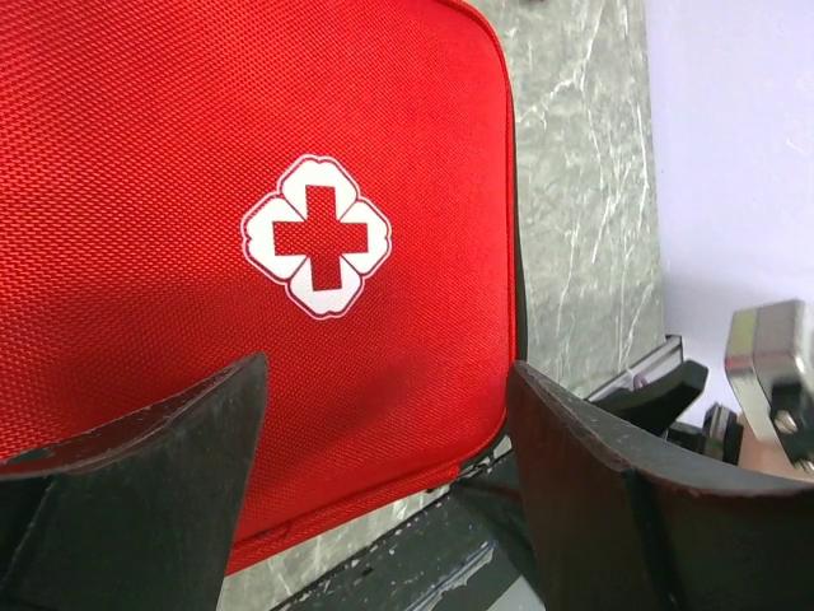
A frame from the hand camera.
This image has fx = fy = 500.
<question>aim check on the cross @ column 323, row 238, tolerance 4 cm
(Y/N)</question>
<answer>Y</answer>
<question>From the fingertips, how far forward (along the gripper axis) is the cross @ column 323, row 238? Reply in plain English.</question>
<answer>Projected onto the approach axis, the distance from the fingertips to the cross @ column 323, row 238 comes to 2.3 in.</answer>
